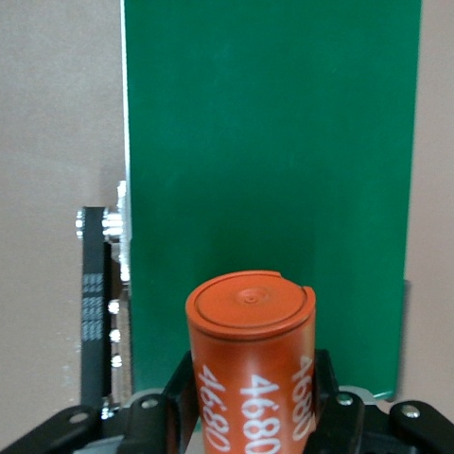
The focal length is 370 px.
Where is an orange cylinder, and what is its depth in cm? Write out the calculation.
Pixel: (252, 319)
Opposite edges: (193, 362), (312, 362)
Apparent span = 312 - 193 = 119 px
Real span ≈ 4.2 cm
Depth = focal length · real span / apparent span = 370 · 4.2 / 119 = 13.1 cm
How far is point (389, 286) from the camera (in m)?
0.21
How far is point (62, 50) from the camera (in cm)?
21.2
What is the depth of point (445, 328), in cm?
31.7
